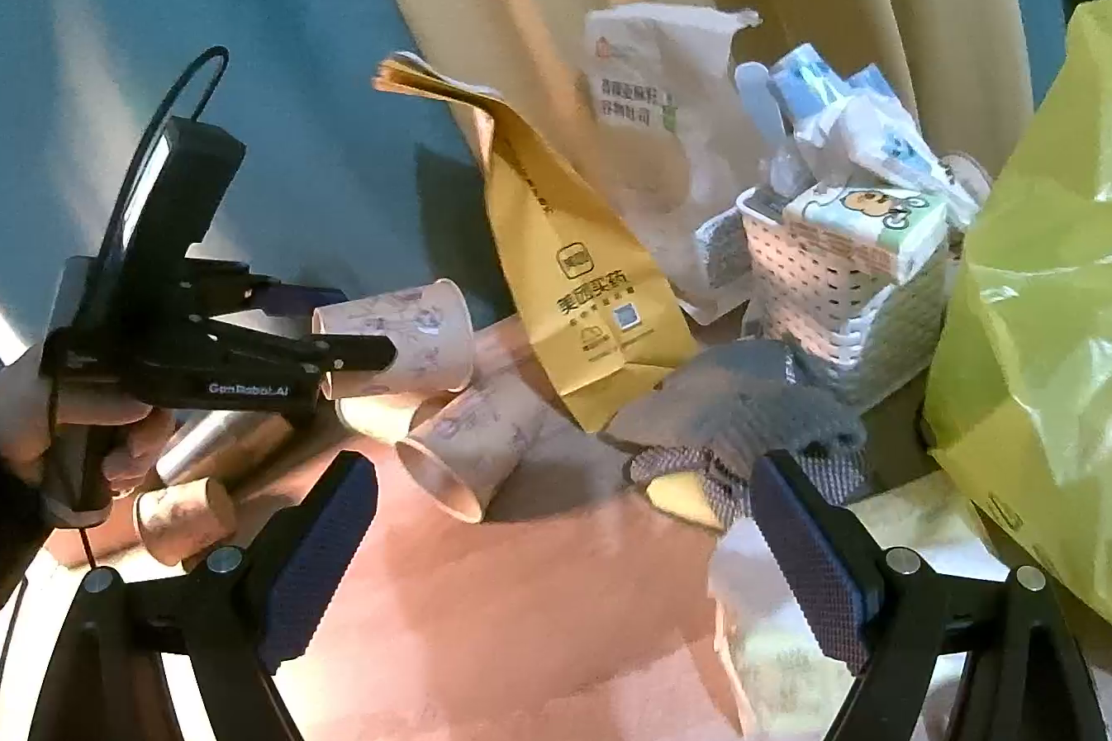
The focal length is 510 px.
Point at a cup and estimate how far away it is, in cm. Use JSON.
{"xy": [430, 325], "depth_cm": 27.8}
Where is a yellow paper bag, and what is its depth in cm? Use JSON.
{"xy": [600, 313], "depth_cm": 29.9}
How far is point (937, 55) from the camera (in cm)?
33.2
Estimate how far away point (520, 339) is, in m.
0.397
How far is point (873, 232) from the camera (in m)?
0.173
